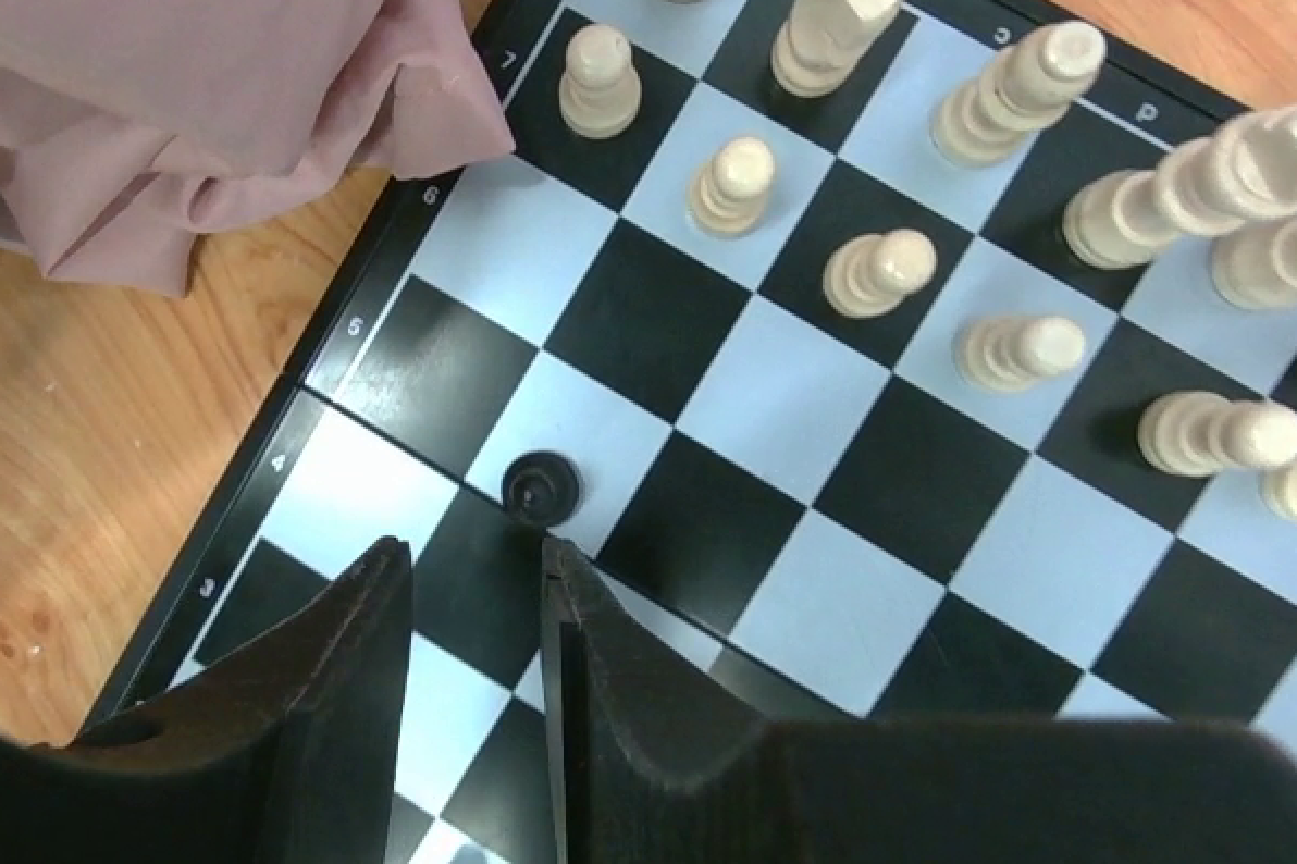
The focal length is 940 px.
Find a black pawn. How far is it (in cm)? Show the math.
Pixel: (542, 490)
Edges: (503, 489), (579, 489)
Apparent size = 579 - 503 = 76 px
True size ~ 1.5 cm
Depth = focal length * true size / apparent size = 940 * 1.5 / 76 = 18.6 cm
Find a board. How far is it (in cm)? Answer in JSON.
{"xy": [902, 540], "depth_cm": 18.8}
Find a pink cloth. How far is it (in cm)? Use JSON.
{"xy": [177, 62], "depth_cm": 10.9}
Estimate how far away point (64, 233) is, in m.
0.181
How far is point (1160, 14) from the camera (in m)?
0.196
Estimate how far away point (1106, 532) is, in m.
0.184
